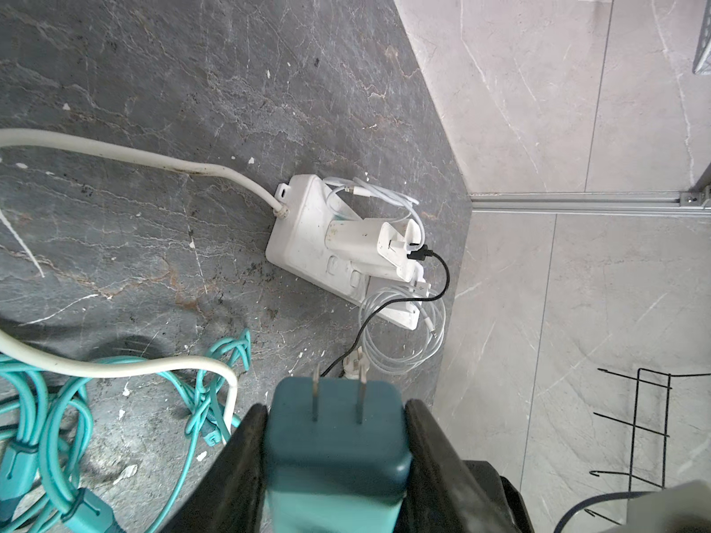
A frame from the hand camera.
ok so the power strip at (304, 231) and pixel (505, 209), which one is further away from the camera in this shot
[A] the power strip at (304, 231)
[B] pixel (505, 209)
B
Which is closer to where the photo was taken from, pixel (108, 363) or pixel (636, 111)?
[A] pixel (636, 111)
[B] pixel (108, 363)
B
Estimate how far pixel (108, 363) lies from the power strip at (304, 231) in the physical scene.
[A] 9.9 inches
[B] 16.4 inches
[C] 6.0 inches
C
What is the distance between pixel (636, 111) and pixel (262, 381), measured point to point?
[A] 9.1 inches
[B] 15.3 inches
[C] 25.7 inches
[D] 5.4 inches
C
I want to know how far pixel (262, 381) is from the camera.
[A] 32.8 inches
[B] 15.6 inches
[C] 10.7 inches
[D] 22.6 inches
C
